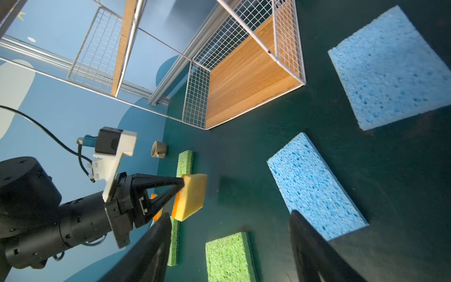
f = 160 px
Should a planner that only sees the left half of the picture be able to grasp the blue sponge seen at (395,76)? -> no
In the camera image, which side of the blue sponge, right or left, is the one farther from the gripper? -> right
